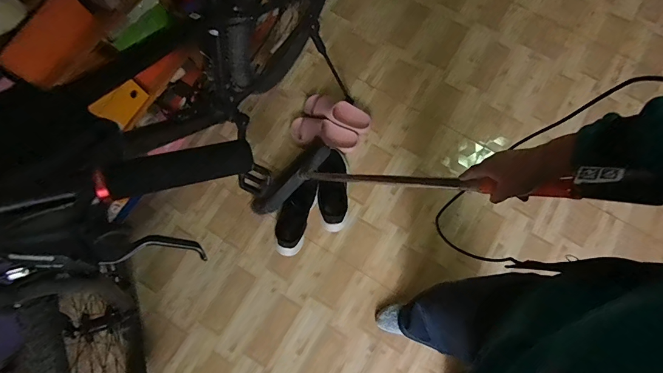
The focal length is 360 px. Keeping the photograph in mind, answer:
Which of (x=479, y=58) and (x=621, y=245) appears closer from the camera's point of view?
(x=621, y=245)

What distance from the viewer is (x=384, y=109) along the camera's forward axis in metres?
1.267

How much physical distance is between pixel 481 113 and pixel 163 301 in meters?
1.241

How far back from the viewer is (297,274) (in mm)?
1170

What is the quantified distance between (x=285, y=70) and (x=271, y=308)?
789mm

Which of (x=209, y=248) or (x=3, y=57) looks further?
(x=209, y=248)

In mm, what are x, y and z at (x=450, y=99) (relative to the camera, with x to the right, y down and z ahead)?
(444, -325, 1353)

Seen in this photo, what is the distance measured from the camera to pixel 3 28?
637 mm

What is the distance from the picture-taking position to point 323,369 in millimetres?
1109

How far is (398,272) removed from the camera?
3.844 ft

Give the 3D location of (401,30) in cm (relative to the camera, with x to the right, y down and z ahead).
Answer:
(26.7, -59.6, 138.5)

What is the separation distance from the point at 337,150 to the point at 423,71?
0.456 metres

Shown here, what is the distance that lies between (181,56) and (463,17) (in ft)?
3.333

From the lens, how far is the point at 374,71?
136.8cm

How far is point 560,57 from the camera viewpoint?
133.4 centimetres

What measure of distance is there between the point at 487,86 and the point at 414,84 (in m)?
0.261

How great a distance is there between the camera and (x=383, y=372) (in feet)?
3.623

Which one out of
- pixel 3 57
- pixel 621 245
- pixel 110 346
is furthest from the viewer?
pixel 621 245

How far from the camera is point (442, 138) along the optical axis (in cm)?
125.9

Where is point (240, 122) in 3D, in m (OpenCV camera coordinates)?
(-0.251, -0.175, 0.999)

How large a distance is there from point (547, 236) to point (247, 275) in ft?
3.241

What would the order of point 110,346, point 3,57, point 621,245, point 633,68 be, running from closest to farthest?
point 3,57
point 110,346
point 621,245
point 633,68

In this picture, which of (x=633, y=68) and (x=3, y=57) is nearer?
(x=3, y=57)
